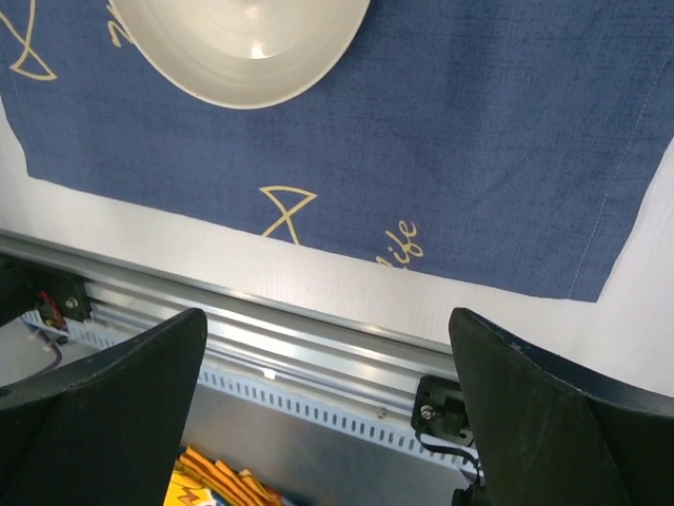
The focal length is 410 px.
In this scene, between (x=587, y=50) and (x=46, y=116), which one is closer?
(x=587, y=50)

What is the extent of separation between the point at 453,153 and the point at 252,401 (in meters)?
0.37

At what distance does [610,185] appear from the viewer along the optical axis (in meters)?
0.25

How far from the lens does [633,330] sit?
29.7 centimetres

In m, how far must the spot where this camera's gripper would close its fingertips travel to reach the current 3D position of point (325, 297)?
0.23

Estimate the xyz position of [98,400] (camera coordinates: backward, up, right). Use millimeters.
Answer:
(-80, -28, -47)

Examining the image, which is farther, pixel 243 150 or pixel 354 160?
pixel 243 150

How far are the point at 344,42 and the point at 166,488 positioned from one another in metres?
0.24

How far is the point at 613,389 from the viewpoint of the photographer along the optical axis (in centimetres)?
7.8

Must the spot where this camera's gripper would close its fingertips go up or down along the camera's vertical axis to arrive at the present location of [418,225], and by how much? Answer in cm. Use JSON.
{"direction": "up", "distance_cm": 4.4}

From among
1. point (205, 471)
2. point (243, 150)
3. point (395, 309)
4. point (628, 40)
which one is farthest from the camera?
point (205, 471)

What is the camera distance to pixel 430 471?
1.450ft

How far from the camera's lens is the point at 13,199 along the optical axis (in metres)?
0.47

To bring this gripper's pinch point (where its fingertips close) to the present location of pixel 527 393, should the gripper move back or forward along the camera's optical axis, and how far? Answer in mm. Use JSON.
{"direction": "back", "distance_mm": 58}

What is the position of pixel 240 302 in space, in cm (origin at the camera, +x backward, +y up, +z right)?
(-42.3, -4.6, -9.9)

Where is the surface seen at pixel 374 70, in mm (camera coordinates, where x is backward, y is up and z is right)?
(-269, 122, 25)

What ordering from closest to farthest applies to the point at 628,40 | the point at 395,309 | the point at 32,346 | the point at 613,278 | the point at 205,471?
the point at 628,40 → the point at 613,278 → the point at 395,309 → the point at 205,471 → the point at 32,346

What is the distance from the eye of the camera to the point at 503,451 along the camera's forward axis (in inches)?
4.05

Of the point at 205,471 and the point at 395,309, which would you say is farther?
the point at 205,471

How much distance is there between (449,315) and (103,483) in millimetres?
297

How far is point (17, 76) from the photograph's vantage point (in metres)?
0.37

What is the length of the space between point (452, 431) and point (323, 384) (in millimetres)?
135

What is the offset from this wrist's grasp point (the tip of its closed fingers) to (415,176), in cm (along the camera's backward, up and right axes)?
(-14.5, 7.7, 6.0)

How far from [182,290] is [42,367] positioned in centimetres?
37.8

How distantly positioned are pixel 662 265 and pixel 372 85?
0.740 ft

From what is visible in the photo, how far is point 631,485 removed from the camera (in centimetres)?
6.1

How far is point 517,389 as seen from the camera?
0.10 m
